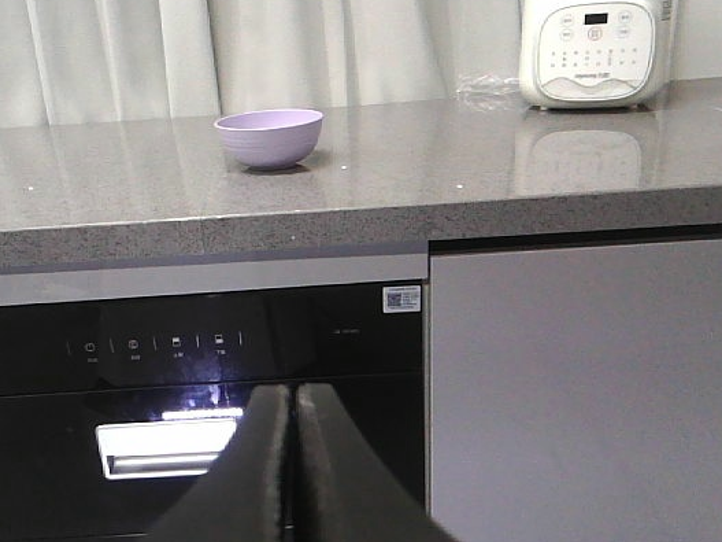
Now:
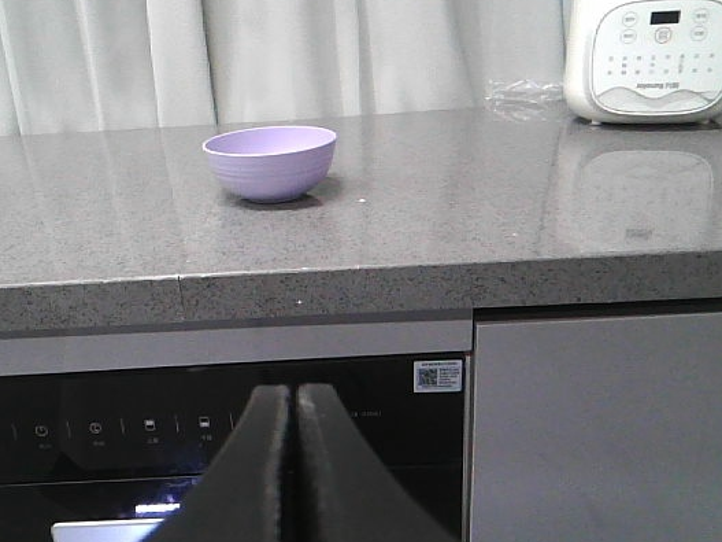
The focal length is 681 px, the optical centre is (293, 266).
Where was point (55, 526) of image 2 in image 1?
[99, 427]
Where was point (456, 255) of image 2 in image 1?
[413, 200]
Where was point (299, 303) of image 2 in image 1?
[293, 239]
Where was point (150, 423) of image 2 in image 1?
[176, 340]
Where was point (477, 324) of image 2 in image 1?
[431, 257]
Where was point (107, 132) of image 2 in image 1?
[125, 122]
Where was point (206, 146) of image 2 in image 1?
[216, 123]
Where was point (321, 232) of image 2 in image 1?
[310, 188]
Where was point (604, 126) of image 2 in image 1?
[551, 112]
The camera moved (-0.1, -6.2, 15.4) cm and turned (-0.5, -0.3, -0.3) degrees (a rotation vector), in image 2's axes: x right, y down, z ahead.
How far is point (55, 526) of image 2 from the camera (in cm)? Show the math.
In image 1: (99, 427)
Lens distortion: small
Without the rotation = (99, 427) rotated by (0.5, 0.3, 0.3) degrees = (102, 420)
Disparity in y = 420 − 526 = -106 px
Pixels from centre = 420 − 266 = 154 px
Depth = (focal length × move down − pixels from centre × move ahead) / disparity = (681 × (-6.2) − 154 × 15.4) / (-106) = (-4222.2 − 2371.6) / (-106) = -6593.8 / (-106) = 62.2 cm
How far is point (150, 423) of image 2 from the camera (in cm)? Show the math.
In image 1: (176, 340)
Lens distortion: small
Without the rotation = (176, 340) rotated by (0.5, 0.3, 0.3) degrees = (179, 333)
Disparity in y = 333 − 423 = -90 px
Pixels from centre = 333 − 266 = 67 px
Depth = (focal length × move down − pixels from centre × move ahead) / disparity = (681 × (-6.2) − 67 × 15.4) / (-90) = (-4222.2 − 1031.8) / (-90) = -5254 / (-90) = 58.4 cm
